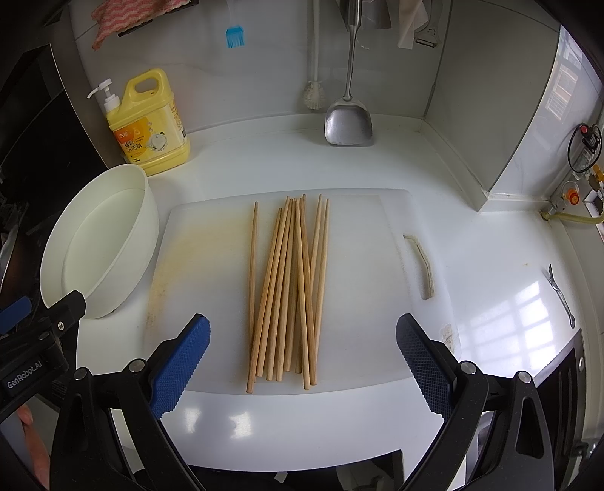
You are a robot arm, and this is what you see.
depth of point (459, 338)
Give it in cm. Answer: From the lens, point (459, 338) is about 23.8 centimeters away.
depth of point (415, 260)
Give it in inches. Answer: Looking through the camera, point (415, 260) is about 11.3 inches away.
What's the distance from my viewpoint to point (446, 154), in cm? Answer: Relative to the camera, point (446, 154) sits at a depth of 40.2 centimeters.
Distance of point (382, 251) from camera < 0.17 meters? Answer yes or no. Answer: No
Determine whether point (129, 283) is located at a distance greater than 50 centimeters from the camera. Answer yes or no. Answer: No
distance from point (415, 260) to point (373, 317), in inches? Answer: The direct distance between point (415, 260) and point (373, 317) works out to 4.0 inches.
